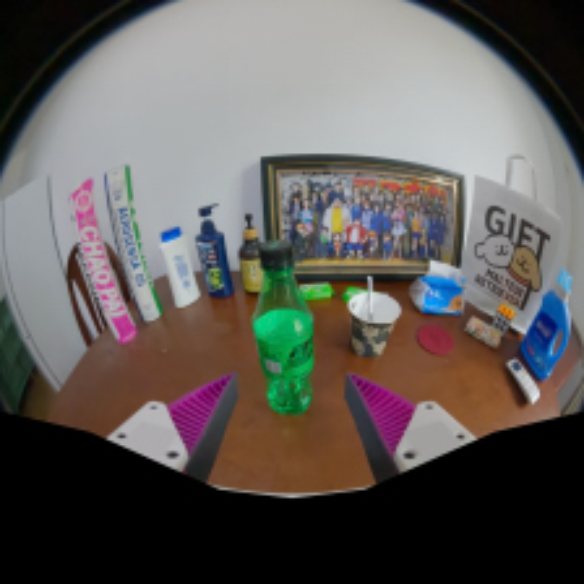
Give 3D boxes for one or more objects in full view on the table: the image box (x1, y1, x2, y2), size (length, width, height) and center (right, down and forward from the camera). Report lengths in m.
green plastic bottle: [253, 240, 313, 415], [0.057, 0.034, 0.246], [-0.006, 0.073, 0.248] m

